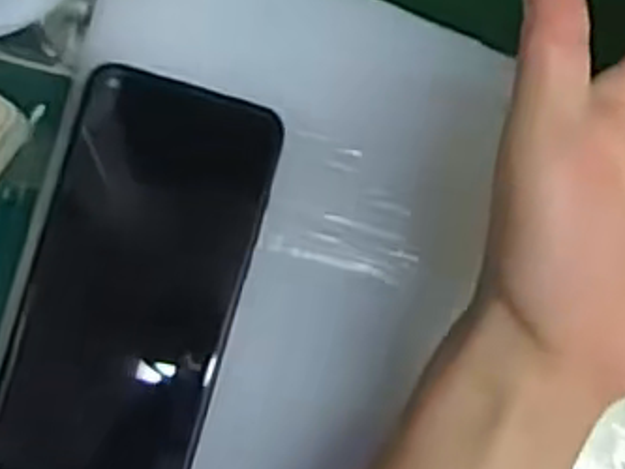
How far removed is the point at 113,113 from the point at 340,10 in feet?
0.309

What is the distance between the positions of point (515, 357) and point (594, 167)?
61mm

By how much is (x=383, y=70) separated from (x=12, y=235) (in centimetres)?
15.5

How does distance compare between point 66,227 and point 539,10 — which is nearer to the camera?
point 539,10

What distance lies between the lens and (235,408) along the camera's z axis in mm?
450

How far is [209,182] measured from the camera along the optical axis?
0.402m

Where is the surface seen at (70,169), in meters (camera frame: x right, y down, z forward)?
(-0.089, -0.024, 0.397)

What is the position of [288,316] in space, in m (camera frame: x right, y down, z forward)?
(-0.010, 0.034, 0.451)

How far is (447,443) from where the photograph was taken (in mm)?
334

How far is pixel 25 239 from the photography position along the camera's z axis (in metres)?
0.408

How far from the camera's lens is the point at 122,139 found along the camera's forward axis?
39.9 cm

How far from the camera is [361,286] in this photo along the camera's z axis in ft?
1.500

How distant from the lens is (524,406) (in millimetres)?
327

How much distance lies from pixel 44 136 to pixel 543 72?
19.7 centimetres

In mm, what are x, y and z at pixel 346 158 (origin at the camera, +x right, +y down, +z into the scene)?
(13, -29, 414)

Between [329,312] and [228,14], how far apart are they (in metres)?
0.131

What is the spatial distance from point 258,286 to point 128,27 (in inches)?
4.57

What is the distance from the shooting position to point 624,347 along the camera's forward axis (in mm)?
321

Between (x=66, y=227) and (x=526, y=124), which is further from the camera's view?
(x=66, y=227)

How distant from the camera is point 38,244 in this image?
39.7 cm

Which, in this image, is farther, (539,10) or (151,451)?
(151,451)
